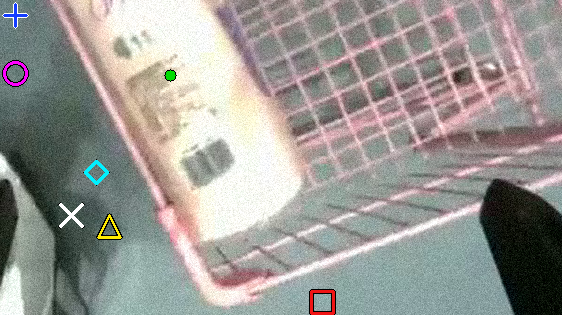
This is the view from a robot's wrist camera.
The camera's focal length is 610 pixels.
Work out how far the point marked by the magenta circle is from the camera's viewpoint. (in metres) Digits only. 0.982
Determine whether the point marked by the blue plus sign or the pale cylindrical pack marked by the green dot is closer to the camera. pale cylindrical pack marked by the green dot
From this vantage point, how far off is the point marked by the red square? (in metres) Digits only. 1.104
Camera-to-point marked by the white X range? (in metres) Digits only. 1.019
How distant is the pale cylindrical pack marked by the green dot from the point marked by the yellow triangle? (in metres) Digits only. 0.740
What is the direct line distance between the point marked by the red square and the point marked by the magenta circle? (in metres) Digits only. 0.662
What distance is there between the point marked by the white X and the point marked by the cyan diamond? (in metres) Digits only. 0.087
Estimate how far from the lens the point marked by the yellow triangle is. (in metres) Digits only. 1.030
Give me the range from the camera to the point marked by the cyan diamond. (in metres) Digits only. 1.019
